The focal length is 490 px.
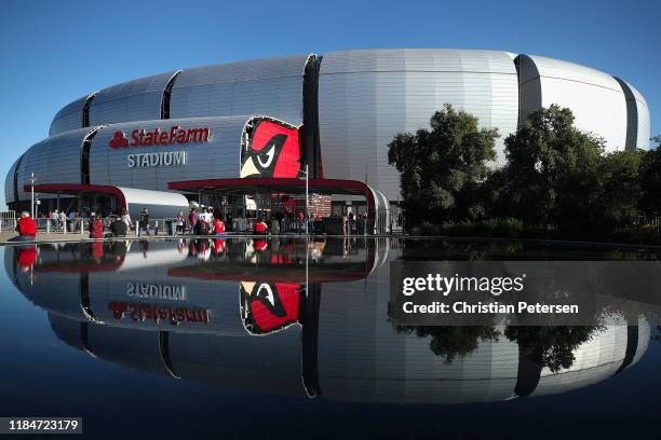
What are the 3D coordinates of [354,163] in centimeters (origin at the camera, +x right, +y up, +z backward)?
(331, 772, -6669)

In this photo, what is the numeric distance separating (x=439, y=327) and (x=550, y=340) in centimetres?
138

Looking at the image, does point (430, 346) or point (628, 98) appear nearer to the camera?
point (430, 346)

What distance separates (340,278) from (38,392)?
796 centimetres

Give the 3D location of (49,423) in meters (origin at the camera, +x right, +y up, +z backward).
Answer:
(-1.89, -1.37, -3.29)

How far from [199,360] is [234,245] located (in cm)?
2052

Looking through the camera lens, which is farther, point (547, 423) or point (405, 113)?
point (405, 113)

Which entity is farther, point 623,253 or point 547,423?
point 623,253

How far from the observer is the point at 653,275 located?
13008mm

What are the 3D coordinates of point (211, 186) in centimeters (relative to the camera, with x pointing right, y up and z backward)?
(-1086, 309, -4453)

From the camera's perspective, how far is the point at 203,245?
986 inches

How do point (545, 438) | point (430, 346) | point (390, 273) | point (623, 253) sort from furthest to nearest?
1. point (623, 253)
2. point (390, 273)
3. point (430, 346)
4. point (545, 438)

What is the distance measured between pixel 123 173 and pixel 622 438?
202ft

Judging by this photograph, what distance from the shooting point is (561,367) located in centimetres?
464

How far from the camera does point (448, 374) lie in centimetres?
442

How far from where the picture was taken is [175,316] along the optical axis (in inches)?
272

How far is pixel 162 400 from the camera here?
3.70m

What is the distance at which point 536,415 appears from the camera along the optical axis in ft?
11.5

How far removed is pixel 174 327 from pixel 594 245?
26.4 m

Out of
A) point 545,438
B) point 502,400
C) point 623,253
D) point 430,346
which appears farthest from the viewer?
point 623,253

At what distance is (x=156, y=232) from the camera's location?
124 ft

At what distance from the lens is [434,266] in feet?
43.4

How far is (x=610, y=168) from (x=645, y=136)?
62.1 m
